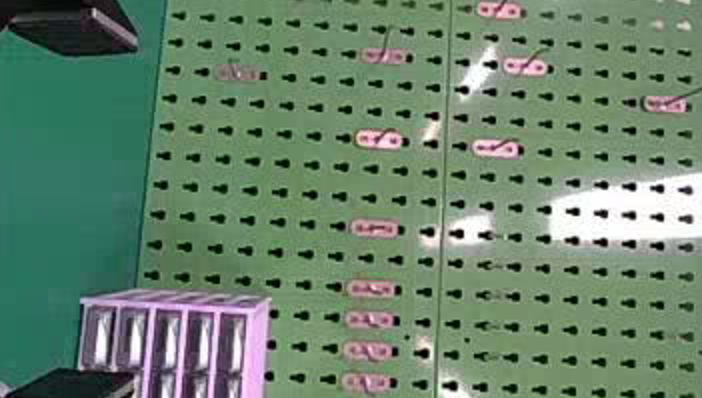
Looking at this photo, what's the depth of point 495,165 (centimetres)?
74.4 cm
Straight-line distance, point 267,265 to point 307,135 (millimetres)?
230 mm
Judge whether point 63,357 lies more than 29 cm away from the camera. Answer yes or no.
Yes
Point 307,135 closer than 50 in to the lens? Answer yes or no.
Yes
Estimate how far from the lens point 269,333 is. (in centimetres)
69.8 cm
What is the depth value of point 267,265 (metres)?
0.711 m
